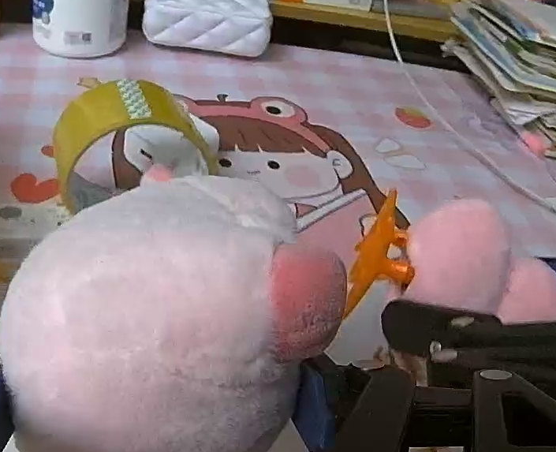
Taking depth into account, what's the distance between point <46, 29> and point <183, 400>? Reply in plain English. The 3D distance between point <46, 29> and point <183, 400> comes to 46.6 centimetres.
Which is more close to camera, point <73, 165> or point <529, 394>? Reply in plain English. Between point <73, 165> and point <529, 394>, the lens is nearest to point <529, 394>.
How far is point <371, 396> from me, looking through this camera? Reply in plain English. The distance between the lens and point <371, 396> is 9.4 centimetres.
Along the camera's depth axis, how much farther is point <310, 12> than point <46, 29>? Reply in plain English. Point <310, 12> is farther from the camera than point <46, 29> by 15.3 centimetres.
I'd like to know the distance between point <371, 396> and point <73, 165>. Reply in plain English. Straight-line distance, point <371, 396> to point <73, 165>: 23.2 centimetres.
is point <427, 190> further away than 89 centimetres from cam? no
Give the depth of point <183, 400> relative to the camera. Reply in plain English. Point <183, 400> appears at a camera distance of 9.9 centimetres.
